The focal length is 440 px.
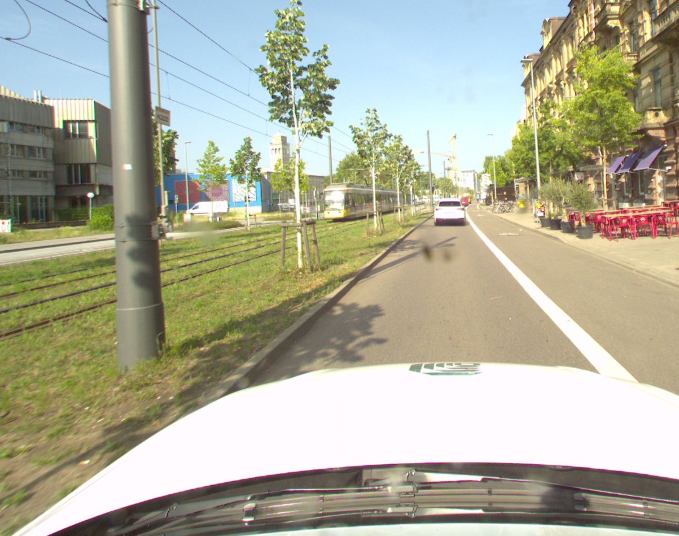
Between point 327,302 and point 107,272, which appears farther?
point 107,272

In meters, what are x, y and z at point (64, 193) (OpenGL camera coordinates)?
(-35.36, 10.50, -67.18)

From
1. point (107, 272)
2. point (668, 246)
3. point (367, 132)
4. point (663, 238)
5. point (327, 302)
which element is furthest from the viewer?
point (367, 132)

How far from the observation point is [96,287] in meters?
10.8

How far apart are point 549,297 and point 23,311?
843 cm

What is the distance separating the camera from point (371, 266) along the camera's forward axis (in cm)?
1006

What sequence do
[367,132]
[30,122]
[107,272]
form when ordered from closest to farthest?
1. [107,272]
2. [367,132]
3. [30,122]

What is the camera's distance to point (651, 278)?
698 centimetres

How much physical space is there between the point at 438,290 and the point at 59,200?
73.2 m

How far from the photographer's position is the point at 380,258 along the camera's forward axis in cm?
1133

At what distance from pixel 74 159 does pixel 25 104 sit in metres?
9.07

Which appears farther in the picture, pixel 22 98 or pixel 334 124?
pixel 22 98

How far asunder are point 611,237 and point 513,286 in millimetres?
7122

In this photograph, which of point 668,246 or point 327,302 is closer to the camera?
point 327,302

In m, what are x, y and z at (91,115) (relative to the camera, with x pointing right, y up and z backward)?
(-33.14, 21.27, -67.11)

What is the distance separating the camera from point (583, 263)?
9.05m

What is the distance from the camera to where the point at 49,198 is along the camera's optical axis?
212 ft

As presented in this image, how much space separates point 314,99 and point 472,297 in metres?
5.21

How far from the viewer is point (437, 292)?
713 cm

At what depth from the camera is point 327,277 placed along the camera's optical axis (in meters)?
8.22

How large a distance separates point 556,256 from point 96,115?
240 feet

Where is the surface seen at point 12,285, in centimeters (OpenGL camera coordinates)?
(-717, -24, -1209)

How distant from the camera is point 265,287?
840cm
